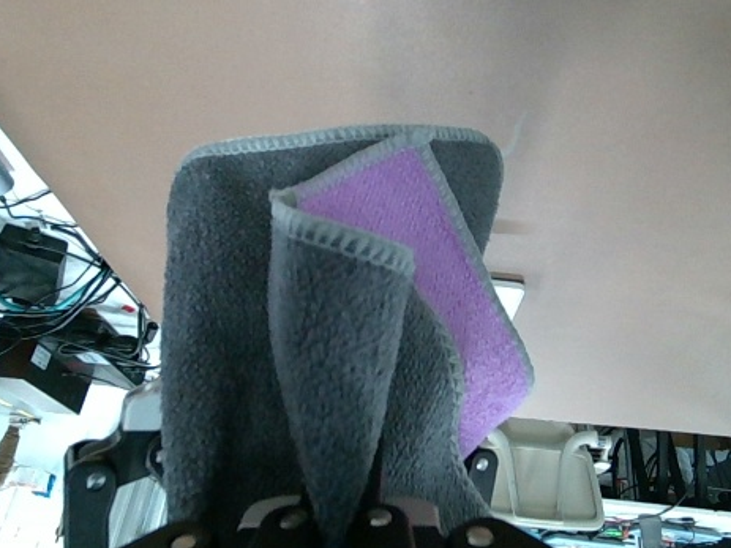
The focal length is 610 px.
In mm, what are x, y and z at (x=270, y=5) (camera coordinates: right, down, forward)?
(-68, -194, 433)

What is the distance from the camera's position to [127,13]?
458mm

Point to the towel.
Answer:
[280, 335]

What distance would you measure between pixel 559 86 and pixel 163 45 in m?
0.312

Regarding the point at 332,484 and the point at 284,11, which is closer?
the point at 332,484

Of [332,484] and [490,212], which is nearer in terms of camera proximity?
[332,484]

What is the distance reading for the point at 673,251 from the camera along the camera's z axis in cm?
63.2

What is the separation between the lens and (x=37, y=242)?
0.851 m

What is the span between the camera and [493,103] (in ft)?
1.592

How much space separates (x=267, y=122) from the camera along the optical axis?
53.9cm

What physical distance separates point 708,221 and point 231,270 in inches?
22.31

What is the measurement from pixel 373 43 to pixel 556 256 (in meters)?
0.335

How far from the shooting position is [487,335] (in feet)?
0.561

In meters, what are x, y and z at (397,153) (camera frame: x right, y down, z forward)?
(0.008, -0.031, 0.157)

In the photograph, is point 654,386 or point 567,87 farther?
point 654,386

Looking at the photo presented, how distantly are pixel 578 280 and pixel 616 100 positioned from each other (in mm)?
284

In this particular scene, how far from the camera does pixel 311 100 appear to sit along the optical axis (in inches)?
20.00

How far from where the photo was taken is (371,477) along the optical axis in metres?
0.135
